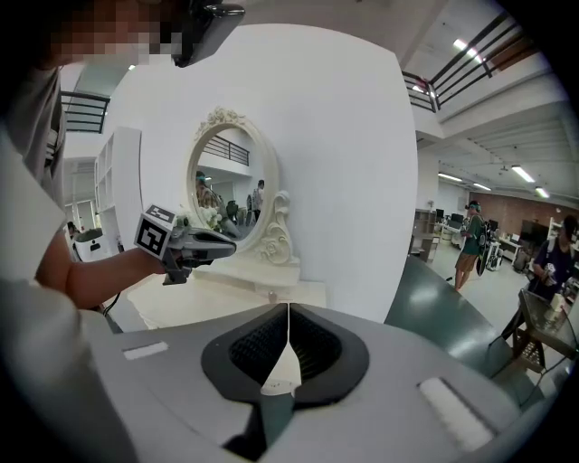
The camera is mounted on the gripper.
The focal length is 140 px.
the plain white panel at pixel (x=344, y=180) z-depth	51 cm.
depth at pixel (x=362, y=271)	60 cm.
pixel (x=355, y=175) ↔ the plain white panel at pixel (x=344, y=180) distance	5 cm.
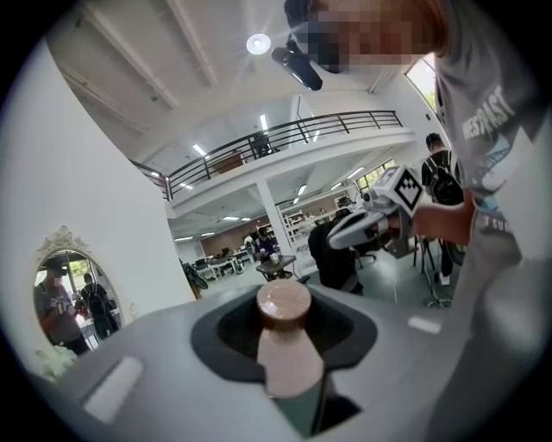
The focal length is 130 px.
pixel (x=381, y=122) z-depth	253 cm.
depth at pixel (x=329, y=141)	254 cm.
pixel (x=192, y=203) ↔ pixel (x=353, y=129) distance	433 cm.
